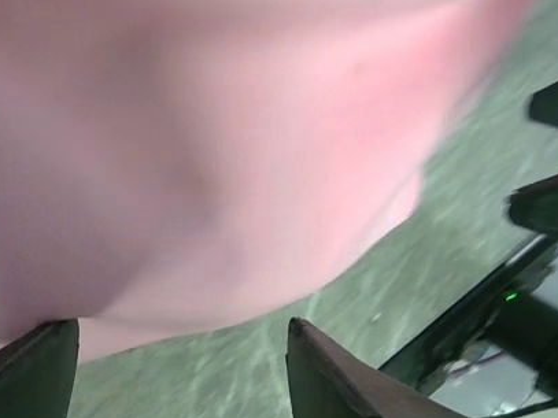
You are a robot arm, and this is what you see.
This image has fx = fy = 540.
How far must you still advance to be level with the pink cloth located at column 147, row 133? Reply in plain English. 3.8 cm.
how far is the pink cloth off the gripper centerline, left or right? Reply in plain English. 1.0 cm to the left, approximately.
